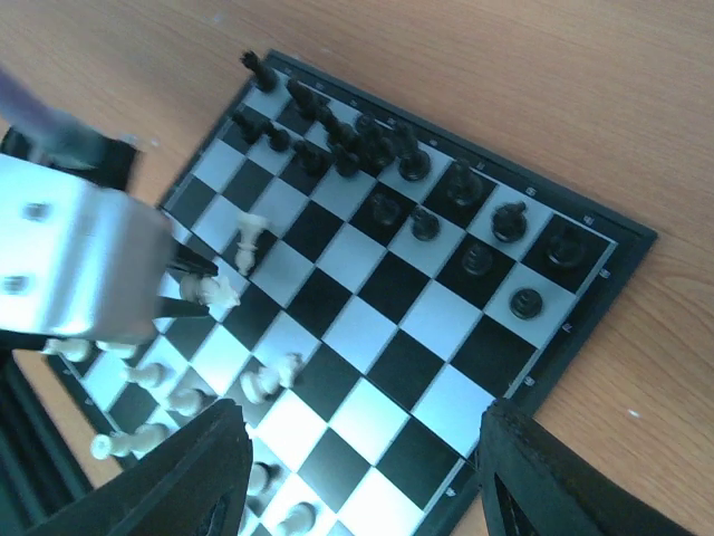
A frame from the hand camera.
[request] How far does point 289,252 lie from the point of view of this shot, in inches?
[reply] approx. 10.6 in
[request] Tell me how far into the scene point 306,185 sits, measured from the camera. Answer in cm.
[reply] approx. 27.8 cm
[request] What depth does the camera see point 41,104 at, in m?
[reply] approx. 0.107 m
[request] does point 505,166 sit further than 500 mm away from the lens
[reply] no
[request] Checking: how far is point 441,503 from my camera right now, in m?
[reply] approx. 0.207 m
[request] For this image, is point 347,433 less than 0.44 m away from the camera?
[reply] yes
